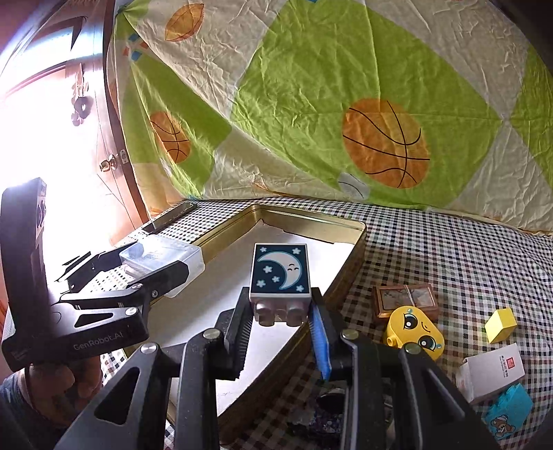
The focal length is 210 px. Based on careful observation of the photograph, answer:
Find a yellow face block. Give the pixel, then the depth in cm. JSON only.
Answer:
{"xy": [414, 332], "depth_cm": 13.7}

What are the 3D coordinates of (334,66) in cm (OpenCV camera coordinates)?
(8.9, -27.6, 25.1)

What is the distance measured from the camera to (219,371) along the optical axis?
0.07m

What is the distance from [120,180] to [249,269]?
0.72m

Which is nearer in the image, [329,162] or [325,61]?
[325,61]

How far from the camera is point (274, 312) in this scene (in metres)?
0.11

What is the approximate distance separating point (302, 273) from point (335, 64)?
1.105ft

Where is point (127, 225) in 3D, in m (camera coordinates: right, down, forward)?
(-0.698, -0.060, 0.795)

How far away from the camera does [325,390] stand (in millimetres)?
140

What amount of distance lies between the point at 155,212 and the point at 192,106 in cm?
39.8

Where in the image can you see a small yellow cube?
(500,325)

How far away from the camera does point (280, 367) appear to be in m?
0.13

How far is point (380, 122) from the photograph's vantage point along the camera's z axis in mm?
278

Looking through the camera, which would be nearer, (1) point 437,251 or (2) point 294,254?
(2) point 294,254

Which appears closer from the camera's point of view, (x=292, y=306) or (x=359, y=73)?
(x=292, y=306)

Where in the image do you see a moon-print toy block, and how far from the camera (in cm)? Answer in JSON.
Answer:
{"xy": [280, 273], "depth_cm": 11.0}

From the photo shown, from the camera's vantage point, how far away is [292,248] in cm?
12.3

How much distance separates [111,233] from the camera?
95.9 cm

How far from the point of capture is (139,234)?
47.1 cm

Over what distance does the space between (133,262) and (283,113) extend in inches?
13.23
